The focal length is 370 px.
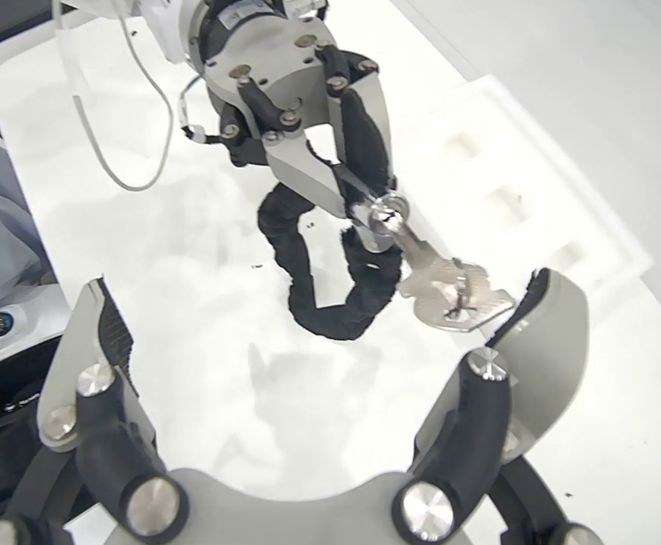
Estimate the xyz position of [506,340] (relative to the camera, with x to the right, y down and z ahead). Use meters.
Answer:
(0.041, 0.016, 0.087)

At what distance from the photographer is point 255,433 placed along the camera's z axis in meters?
0.375

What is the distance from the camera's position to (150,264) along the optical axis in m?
0.410

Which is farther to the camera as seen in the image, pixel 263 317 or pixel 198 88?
pixel 198 88

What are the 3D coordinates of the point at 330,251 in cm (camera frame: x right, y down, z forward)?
(-0.3, -2.5, 43.3)

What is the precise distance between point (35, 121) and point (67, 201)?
0.135 metres

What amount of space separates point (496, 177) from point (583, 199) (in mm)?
104

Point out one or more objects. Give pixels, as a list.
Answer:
- thick cable (321, 315)
- key (438, 291)

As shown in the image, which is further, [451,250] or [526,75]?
[526,75]

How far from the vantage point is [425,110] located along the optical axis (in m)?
0.456

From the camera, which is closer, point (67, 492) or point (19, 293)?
point (67, 492)

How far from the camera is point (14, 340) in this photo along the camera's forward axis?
59.5cm

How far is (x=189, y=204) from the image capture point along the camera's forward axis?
432mm

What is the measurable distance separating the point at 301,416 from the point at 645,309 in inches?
16.95

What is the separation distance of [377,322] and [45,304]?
2.048ft

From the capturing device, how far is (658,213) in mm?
1165

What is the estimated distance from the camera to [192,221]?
0.427 meters

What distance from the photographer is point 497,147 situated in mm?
448
